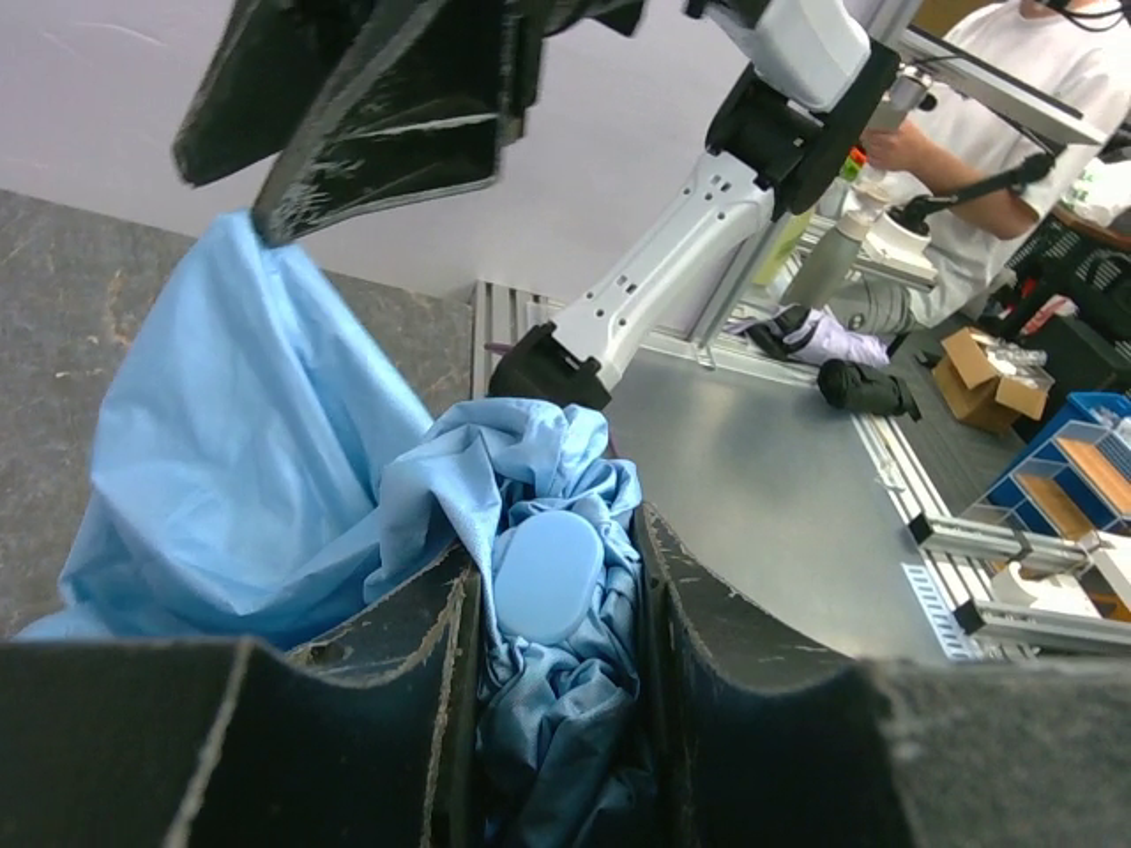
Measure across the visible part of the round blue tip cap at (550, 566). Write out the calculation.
Actual size ≈ 2.2 cm
Endpoints: (527, 638), (569, 512)
Apparent size = √((569 - 527)² + (638 - 512)²) = 133 px
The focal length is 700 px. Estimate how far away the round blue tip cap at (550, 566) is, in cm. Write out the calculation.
Distance from the camera = focal length · actual size / apparent size = 700 · 2.2 / 133 = 11.6 cm
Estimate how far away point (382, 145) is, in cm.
19.9
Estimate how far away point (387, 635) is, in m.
0.079
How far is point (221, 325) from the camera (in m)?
0.193
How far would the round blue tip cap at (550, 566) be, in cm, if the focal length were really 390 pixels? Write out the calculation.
Distance from the camera = focal length · actual size / apparent size = 390 · 2.2 / 133 = 6.5 cm
